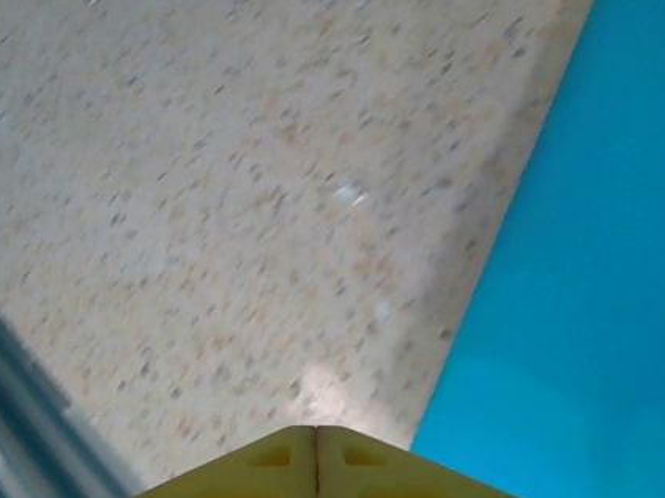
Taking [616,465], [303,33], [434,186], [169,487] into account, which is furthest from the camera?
[303,33]

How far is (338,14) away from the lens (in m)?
0.188

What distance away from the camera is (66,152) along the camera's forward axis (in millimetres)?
252

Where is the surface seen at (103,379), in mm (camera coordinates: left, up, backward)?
(85, -48, -226)

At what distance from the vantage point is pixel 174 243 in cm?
21.4

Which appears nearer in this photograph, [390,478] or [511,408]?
[390,478]

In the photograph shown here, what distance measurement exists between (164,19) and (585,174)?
16.3cm

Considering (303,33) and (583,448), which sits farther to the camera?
(303,33)

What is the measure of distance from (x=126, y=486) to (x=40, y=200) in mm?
124

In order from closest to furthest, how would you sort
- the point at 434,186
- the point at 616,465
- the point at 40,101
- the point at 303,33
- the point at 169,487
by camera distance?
the point at 169,487 → the point at 616,465 → the point at 434,186 → the point at 303,33 → the point at 40,101

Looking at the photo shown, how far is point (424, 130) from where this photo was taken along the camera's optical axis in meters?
0.169

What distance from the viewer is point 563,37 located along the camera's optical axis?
0.499 feet

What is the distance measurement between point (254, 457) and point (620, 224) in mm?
102

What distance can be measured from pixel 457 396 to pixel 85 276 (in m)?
0.153

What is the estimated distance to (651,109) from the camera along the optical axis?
0.140 meters

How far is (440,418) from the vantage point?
15.8cm

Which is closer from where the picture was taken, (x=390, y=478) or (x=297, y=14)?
(x=390, y=478)

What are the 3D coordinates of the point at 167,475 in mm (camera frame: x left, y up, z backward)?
(55, -75, -204)

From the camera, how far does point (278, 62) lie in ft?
0.649

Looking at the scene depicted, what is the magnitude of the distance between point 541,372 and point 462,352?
1.9 centimetres

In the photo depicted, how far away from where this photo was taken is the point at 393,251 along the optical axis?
6.70 inches

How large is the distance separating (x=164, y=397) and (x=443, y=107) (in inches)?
5.16

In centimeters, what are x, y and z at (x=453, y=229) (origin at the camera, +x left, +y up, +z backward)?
(-3.1, 0.5, -16.2)
